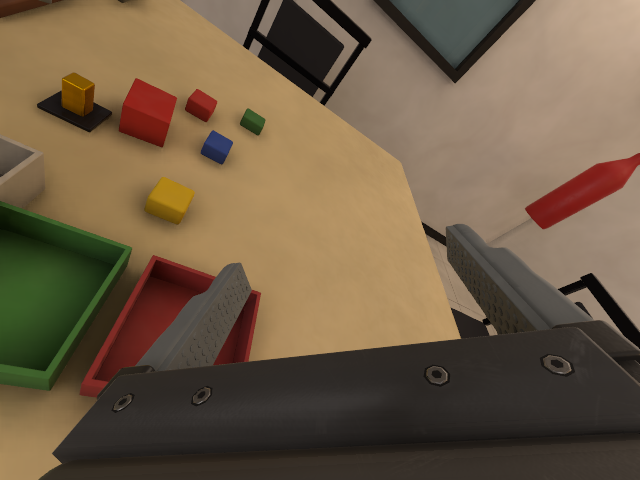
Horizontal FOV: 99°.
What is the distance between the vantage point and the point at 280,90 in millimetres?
859

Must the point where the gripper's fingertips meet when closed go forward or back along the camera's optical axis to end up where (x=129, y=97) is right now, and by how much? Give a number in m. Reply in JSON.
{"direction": "forward", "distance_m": 0.245}

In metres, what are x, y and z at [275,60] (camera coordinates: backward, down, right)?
(-1.327, -0.865, -0.214)

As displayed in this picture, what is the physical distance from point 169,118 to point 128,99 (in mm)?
54

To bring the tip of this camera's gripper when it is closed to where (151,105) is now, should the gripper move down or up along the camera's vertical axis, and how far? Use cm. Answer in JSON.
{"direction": "up", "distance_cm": 21.4}

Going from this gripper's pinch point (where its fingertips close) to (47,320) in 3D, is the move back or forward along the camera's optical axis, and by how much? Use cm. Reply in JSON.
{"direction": "forward", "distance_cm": 9.7}

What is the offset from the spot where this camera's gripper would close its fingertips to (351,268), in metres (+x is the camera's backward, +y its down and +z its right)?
(-0.407, 0.046, 0.053)

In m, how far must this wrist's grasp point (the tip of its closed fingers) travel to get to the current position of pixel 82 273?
0.289

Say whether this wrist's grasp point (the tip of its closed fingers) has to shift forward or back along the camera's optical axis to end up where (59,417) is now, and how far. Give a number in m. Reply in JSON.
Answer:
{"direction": "forward", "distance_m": 0.071}

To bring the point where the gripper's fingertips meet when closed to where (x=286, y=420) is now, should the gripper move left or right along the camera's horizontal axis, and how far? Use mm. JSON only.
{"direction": "left", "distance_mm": 17}

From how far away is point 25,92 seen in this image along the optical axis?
1.190ft

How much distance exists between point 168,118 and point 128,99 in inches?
2.07

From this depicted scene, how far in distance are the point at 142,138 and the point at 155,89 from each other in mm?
85

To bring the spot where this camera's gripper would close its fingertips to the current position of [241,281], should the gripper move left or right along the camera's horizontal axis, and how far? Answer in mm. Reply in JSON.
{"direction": "left", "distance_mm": 55}

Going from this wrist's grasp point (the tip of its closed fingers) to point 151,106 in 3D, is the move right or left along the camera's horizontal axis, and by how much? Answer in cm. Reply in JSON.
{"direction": "left", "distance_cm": 26.4}

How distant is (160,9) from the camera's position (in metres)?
0.703

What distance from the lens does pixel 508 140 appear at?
6.918 feet

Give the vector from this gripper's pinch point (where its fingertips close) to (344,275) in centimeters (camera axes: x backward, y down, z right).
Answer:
(-38.1, 5.7, 3.6)

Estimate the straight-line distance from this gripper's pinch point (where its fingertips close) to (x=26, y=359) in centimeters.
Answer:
27.9

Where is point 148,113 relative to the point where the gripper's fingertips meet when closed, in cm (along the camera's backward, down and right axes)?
(-24.9, -19.6, -26.1)
